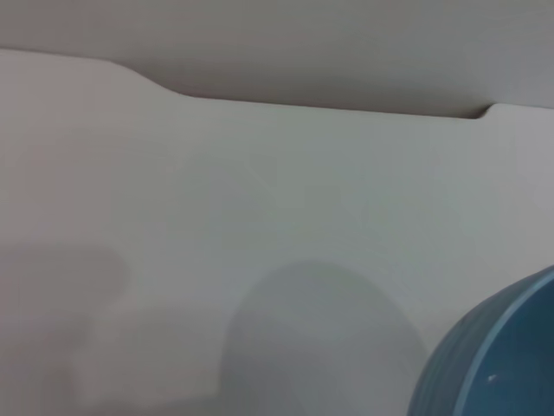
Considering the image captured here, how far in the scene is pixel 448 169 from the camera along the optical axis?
0.45 metres

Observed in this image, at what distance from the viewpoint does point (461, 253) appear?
15.67 inches

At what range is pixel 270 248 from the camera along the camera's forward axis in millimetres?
322

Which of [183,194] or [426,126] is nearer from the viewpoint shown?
[183,194]

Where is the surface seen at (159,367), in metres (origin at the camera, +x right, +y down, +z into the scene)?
(-0.054, 0.076, 0.256)

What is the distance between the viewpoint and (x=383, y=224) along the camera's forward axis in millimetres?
377

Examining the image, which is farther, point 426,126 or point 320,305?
point 426,126

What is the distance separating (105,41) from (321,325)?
21.6 centimetres

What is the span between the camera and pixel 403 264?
0.36 metres

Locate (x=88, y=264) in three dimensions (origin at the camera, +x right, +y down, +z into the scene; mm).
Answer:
(-92, 27, 266)

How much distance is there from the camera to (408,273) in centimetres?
36.2

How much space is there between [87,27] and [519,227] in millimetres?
367

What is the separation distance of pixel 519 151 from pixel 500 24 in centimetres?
14.7

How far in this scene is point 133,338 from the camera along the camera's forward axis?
258 millimetres

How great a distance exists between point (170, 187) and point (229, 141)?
6.1 cm

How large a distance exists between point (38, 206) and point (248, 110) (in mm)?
163

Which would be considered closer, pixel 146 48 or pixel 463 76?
pixel 146 48

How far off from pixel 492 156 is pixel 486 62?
85mm

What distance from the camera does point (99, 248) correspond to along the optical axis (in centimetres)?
27.4

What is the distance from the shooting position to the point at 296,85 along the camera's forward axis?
0.42 meters

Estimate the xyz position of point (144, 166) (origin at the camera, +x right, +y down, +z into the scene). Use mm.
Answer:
(-75, -26, 311)
